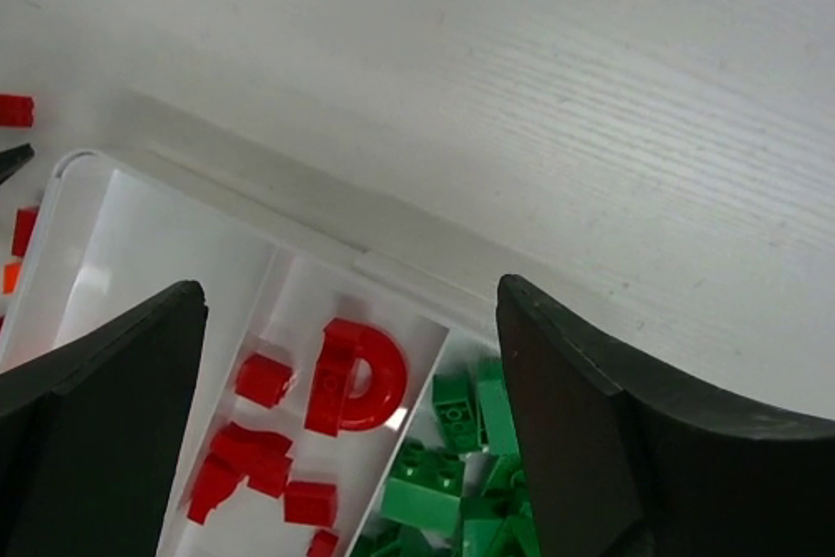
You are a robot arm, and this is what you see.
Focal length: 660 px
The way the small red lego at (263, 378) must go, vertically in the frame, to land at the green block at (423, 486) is down.
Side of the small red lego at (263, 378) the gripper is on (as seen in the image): right
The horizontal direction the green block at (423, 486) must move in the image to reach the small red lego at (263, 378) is left.
